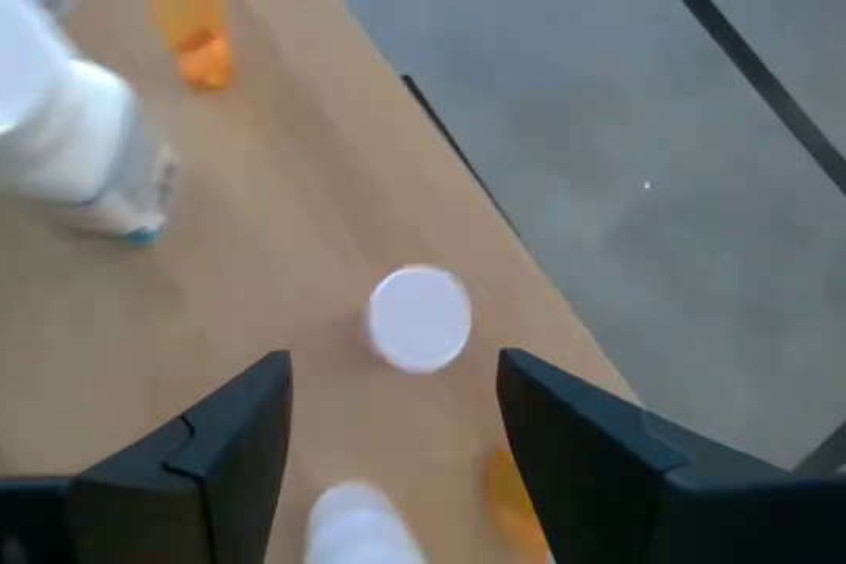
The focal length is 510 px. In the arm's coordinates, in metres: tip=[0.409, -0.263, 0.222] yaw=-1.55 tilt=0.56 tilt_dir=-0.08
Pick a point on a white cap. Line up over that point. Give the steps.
White cap: pixel (419, 318)
Where the gripper would land: (393, 370)
Error right in the image ≈ 0.006 m
Error up in the image ≈ 0.014 m
Image right, in the arm's axes = (cos(yaw), sin(yaw)) = (cos(-1.55), sin(-1.55)) = (0.021, -1.000)
Image up, in the arm's axes = (-sin(yaw), cos(yaw)) = (1.000, 0.021)
Move = error right · image right + error up · image up = 0.006 · (0.021, -1.000) + 0.014 · (1.000, 0.021) = (0.014, -0.006) m
Goal = tip + move = (0.409, -0.263) + (0.014, -0.006) = (0.423, -0.269) m
Length of the move = √(0.014² + (-0.006)²) = 0.015 m
Lined up already (within 0.02 m)? 0.015 < 0.02, so yes
